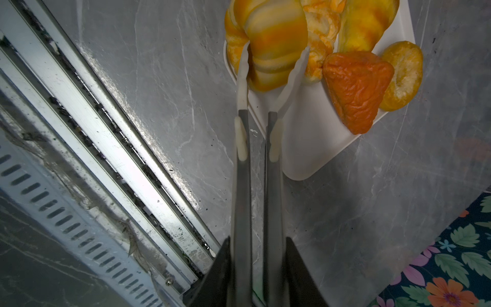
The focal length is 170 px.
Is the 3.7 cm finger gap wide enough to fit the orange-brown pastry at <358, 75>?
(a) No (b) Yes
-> a
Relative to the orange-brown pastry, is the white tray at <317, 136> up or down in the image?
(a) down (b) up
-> a
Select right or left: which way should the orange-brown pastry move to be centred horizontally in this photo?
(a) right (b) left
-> b
